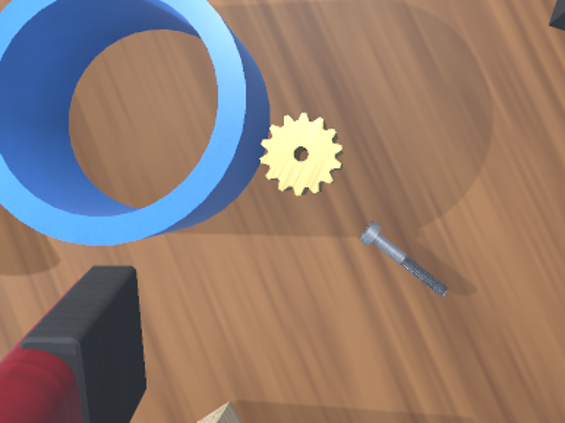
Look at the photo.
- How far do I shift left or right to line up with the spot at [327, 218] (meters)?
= left by 0.011
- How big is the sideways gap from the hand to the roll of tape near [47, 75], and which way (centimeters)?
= left by 11.7
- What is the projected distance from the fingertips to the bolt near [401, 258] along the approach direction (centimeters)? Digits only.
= 10.1
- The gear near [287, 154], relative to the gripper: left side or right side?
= left
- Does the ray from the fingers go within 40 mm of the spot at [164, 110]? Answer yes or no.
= No.
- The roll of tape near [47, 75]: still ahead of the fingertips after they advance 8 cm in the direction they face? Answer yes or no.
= Yes.
